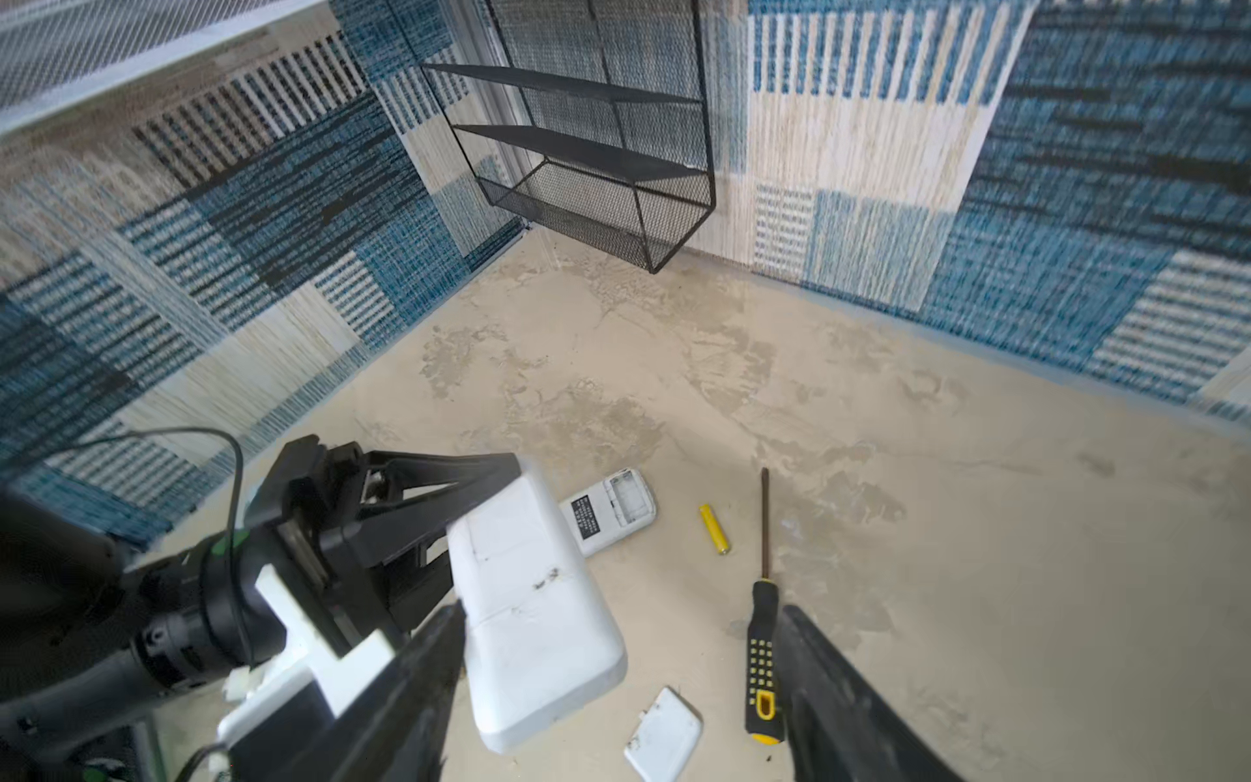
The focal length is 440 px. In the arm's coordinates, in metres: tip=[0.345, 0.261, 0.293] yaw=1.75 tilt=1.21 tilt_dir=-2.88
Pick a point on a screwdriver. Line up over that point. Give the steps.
Screwdriver: pixel (761, 650)
Where the gripper would land: (707, 751)
Error right in the image ≈ 0.045 m
Error up in the image ≈ 0.049 m
Image right, in the arm's axes = (cos(yaw), sin(yaw)) = (cos(1.75), sin(1.75)) = (-0.178, 0.984)
Image up, in the arm's axes = (-sin(yaw), cos(yaw)) = (-0.984, -0.178)
Move = error right * image right + error up * image up = 0.045 * (-0.178, 0.984) + 0.049 * (-0.984, -0.178) = (-0.056, 0.036) m
Target = tip + move = (0.345, 0.261) + (-0.056, 0.036) = (0.289, 0.297) m
Length of the move = sqrt((-0.056)^2 + 0.036^2) = 0.067 m
Lined up to begin with (within 0.02 m)? 0.067 >= 0.02, so no
